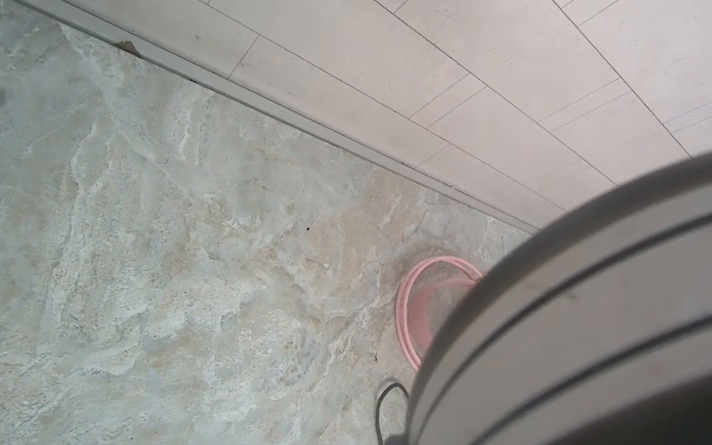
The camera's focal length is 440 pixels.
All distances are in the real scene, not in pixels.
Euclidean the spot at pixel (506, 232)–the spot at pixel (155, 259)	64.3 centimeters
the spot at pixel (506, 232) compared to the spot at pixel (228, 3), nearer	the spot at pixel (228, 3)
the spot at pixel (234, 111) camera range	55.9 centimeters
